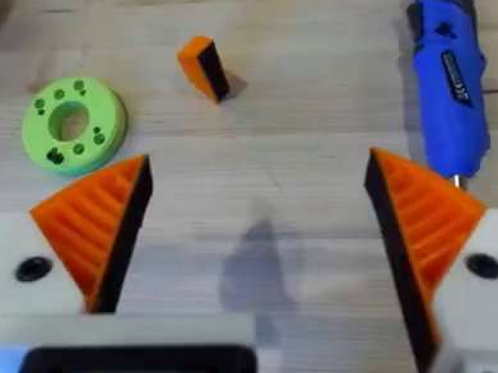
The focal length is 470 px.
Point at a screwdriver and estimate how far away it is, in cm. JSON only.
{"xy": [447, 56], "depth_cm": 36.5}
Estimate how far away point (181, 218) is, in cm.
39.0
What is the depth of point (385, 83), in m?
0.409
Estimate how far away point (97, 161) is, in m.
0.399
